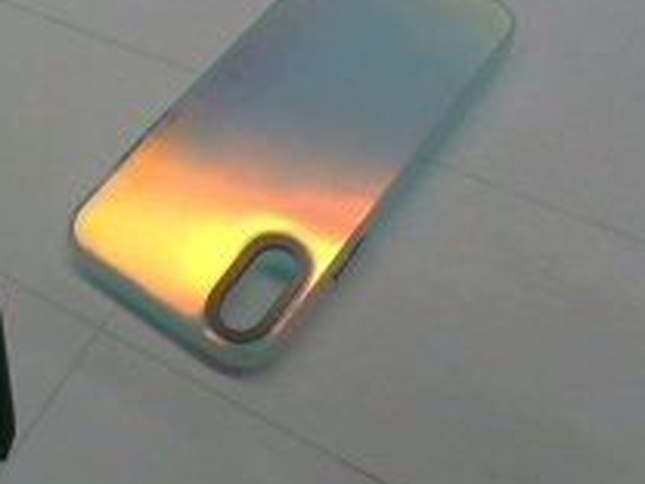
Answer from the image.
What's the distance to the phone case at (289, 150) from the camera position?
214 millimeters.
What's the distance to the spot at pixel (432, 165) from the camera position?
210 millimeters.
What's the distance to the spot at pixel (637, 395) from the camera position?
173 millimeters.
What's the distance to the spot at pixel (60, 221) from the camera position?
206 millimeters.
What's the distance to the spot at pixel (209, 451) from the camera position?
170 millimeters.
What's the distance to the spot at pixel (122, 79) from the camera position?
233 millimeters.
